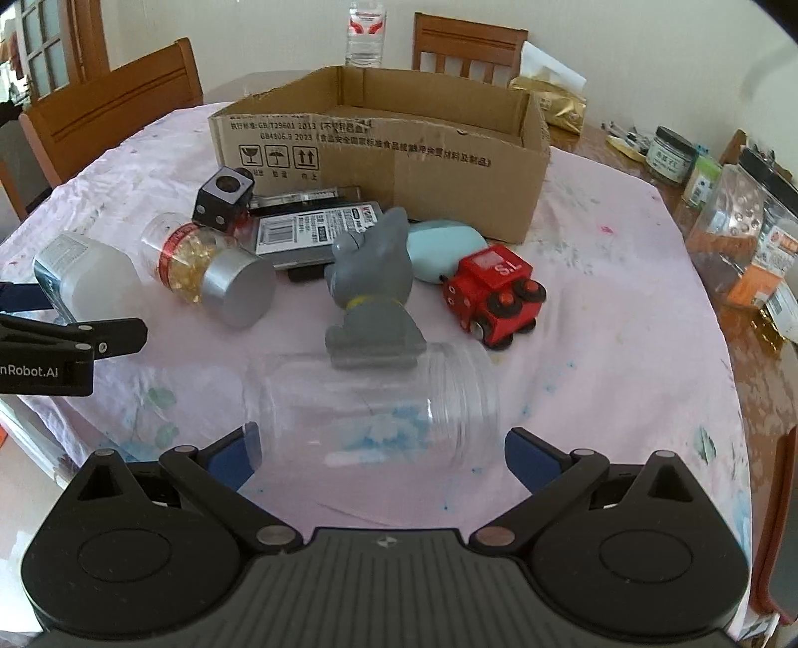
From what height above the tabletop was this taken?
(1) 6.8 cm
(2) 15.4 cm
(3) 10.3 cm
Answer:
2
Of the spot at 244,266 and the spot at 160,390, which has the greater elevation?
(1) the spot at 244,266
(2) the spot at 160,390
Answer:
1
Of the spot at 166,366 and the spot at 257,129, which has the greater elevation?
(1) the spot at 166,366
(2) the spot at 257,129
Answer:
2
